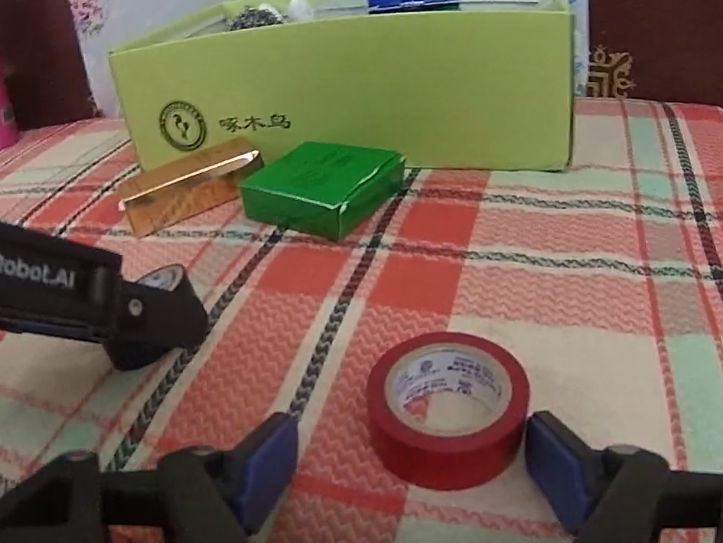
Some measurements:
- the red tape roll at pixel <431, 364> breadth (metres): 0.043
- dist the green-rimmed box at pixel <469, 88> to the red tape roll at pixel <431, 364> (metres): 0.170
